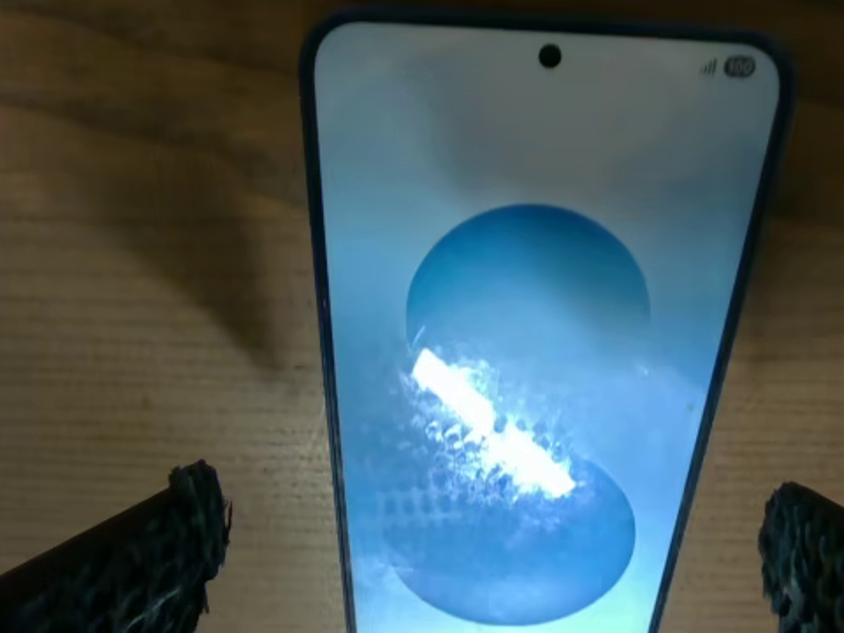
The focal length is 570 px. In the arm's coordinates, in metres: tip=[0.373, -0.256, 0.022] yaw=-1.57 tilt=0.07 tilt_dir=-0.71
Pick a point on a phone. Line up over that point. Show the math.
Phone: at (542, 152)
Going straight down, the gripper lands at: (484, 444)
Offset right in the image ≈ 0.009 m
Offset up in the image ≈ 0.057 m
Image right, in the arm's axes = (cos(yaw), sin(yaw)) = (cos(-1.57), sin(-1.57)) = (0.001, -1.000)
Image up, in the arm's axes = (-sin(yaw), cos(yaw)) = (1.000, 0.001)
Move = offset right × image right + offset up × image up = 0.009 × (0.001, -1.000) + 0.057 × (1.000, 0.001) = (0.057, -0.009) m
Goal = tip + move = (0.373, -0.256) + (0.057, -0.009) = (0.430, -0.265) m
Distance to move = √(0.057² + (-0.009)²) = 0.058 m
Lined up to begin with (within 0.02 m)? 0.058 ≥ 0.02, so no
